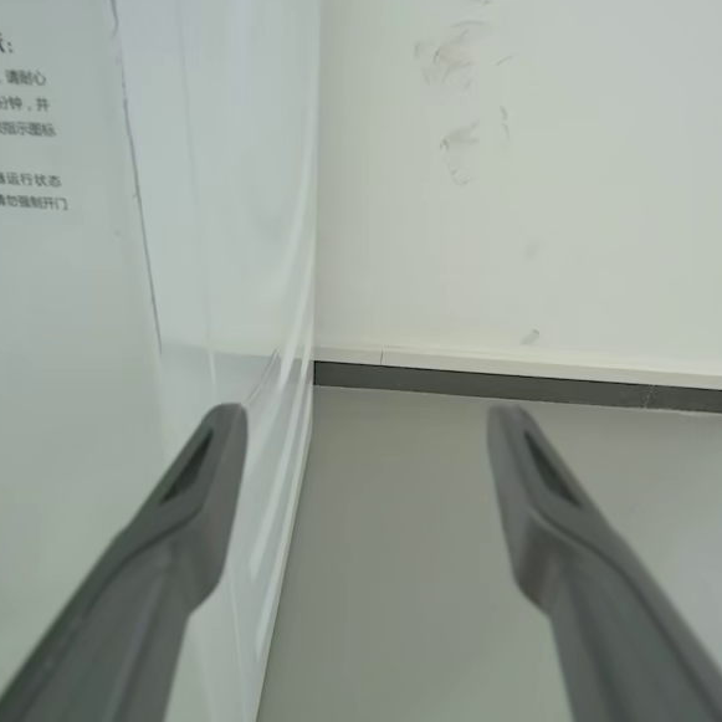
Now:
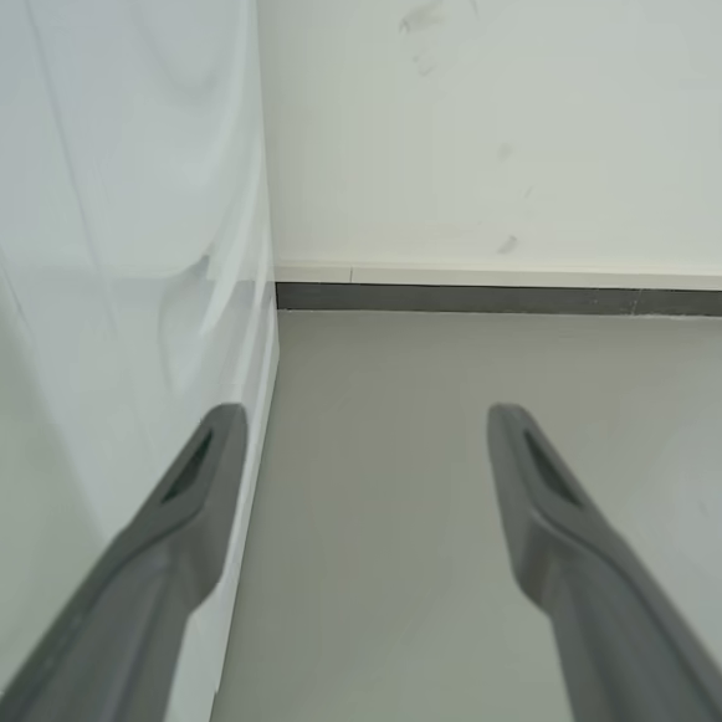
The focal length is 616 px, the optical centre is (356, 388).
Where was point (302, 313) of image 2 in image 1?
[337, 390]
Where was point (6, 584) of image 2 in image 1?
hidden
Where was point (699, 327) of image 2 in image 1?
[710, 423]
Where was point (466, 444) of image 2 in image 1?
[487, 525]
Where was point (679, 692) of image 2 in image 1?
on the gripper
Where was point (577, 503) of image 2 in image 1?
on the gripper
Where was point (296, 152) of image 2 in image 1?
[341, 247]
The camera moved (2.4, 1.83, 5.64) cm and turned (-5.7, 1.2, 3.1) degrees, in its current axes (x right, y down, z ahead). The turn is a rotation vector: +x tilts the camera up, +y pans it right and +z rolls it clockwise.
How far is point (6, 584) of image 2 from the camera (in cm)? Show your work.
Same point in image 1: hidden, so can't triangulate
Estimated depth ≈ 27.0 cm
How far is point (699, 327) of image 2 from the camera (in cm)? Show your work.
Same point in image 1: (710, 423)
Lens distortion: small
Corrected for the turn = (710, 423) rotated by (5.7, -1.2, -3.1) degrees = (693, 343)
Shift in y = 343 - 327 = 16 px
Pixels from centre = 343 - 388 = -45 px
Depth = (focal length * move down - pixels from centre * move ahead) / shift = (616 * 1.83 - (-45) * 5.64) / 16 = (1127.28 - (-253.8)) / 16 = 1381.08 / 16 = 86.3 cm
